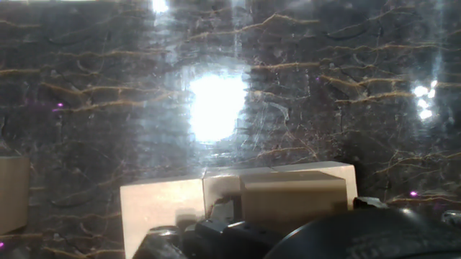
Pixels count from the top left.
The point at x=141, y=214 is six centimetres above the table.
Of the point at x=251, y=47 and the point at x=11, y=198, the point at x=251, y=47 is lower.
